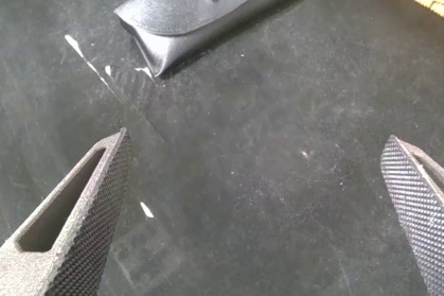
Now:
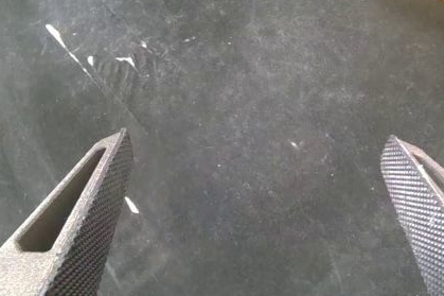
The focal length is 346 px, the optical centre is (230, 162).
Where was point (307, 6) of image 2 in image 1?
[318, 23]
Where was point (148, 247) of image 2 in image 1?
[163, 250]
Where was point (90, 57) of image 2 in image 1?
[107, 67]
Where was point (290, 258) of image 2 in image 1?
[301, 262]
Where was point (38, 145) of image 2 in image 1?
[56, 151]
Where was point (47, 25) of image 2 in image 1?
[66, 36]
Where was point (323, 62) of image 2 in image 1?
[333, 75]
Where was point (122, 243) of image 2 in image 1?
[136, 246]
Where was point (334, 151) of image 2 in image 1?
[343, 160]
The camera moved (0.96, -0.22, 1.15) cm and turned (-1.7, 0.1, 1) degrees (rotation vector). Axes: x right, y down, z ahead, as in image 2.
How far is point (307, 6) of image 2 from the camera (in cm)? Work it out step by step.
Same point in image 1: (318, 23)
Lens distortion: small
Corrected for the turn = (318, 23) rotated by (1.7, -0.1, -1) degrees = (316, 9)
Parallax in x = 316 - 307 = 9 px, too small to triangulate
Estimated depth: about 26.7 cm
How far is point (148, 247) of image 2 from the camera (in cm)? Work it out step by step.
Same point in image 1: (163, 250)
Lens distortion: small
Corrected for the turn = (163, 250) rotated by (1.7, -0.1, -1) degrees = (164, 240)
Parallax in x = 164 - 148 = 16 px
Pixels from centre = 164 - 230 = -66 px
Depth = (focal length * move right - pixels from centre * move ahead) / parallax = (346 * 0.96 - (-66) * 1.15) / 16 = (332.16 - (-75.9)) / 16 = 408.06 / 16 = 25.5 cm
